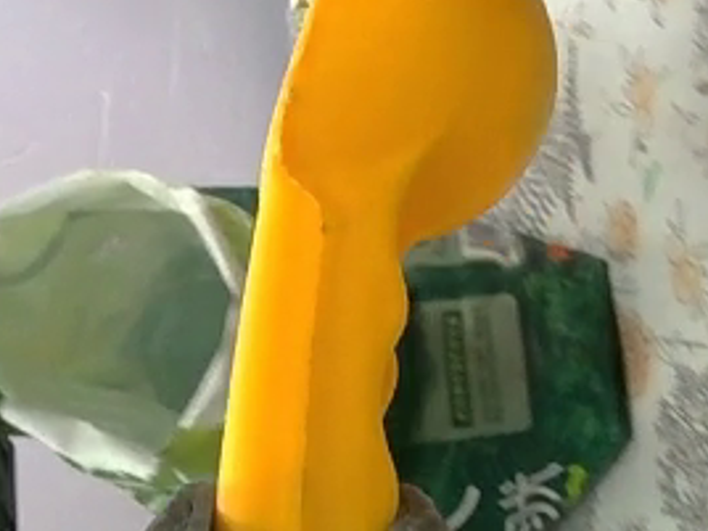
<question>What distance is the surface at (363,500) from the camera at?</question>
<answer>approx. 12.6 cm</answer>
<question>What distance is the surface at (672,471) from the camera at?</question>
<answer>approx. 30.6 cm</answer>
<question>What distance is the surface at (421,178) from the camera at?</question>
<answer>approx. 16.6 cm</answer>
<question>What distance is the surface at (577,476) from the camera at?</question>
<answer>approx. 34.0 cm</answer>
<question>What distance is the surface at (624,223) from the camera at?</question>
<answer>approx. 32.9 cm</answer>
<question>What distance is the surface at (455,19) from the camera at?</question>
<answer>approx. 17.2 cm</answer>
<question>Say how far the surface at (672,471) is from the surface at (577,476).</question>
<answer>approx. 4.1 cm</answer>
